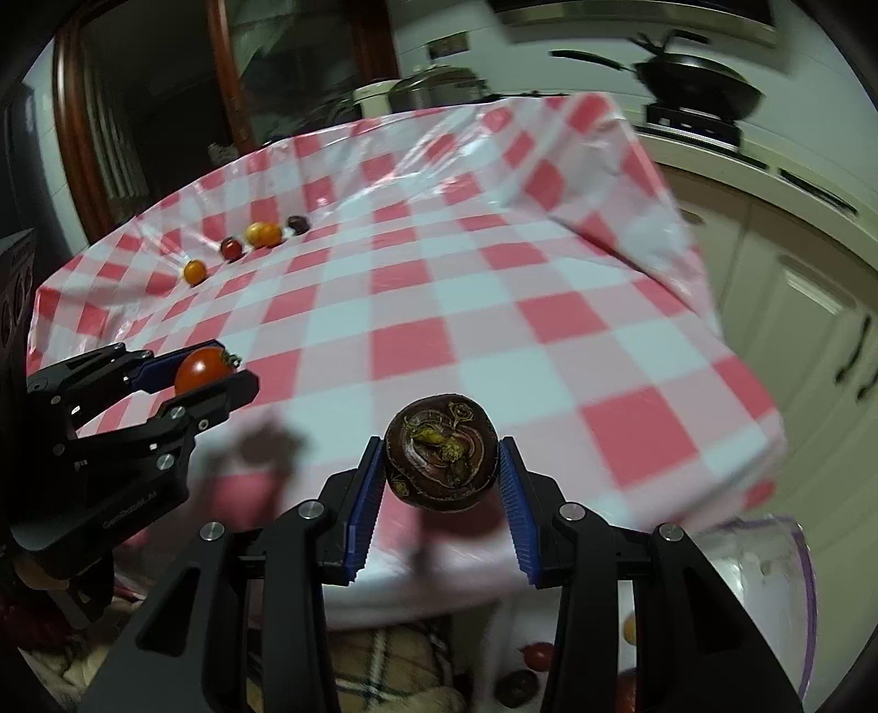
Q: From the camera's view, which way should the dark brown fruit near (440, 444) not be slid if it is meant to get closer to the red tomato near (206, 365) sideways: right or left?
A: right
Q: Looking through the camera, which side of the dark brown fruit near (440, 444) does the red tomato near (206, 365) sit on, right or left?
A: left
